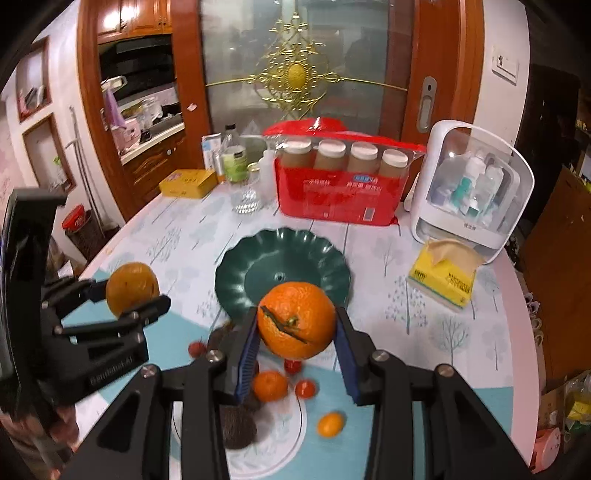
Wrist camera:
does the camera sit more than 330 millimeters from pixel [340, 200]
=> Yes.
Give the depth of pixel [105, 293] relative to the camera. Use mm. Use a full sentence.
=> Along the camera's viewing axis, pixel [105, 293] is 145 millimeters out.
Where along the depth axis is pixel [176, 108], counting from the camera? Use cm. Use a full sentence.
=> The depth of pixel [176, 108] is 145.9 centimeters.
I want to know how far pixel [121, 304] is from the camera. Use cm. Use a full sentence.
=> Looking through the camera, pixel [121, 304] is about 13.7 centimeters away.
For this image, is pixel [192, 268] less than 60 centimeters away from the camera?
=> Yes.
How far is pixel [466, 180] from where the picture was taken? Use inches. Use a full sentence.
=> Along the camera's viewing axis, pixel [466, 180] is 15.7 inches out.
